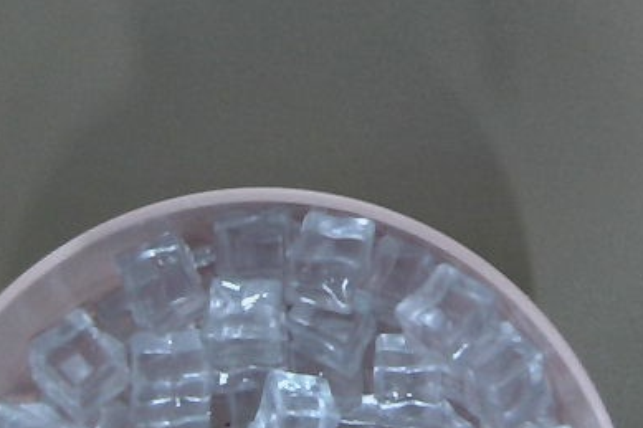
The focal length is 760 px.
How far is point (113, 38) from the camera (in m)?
0.301
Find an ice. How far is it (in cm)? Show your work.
Position in the image: (162, 285)
Opposite edges: (128, 297), (198, 272)
Apparent span = sqrt((198 - 128)**2 + (297 - 272)**2) = 74 px
Physical span ~ 2.5 cm
Depth = focal length * physical span / apparent span = 760 * 2.5 / 74 = 25.7 cm
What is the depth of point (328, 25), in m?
0.300
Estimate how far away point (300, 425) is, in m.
0.252
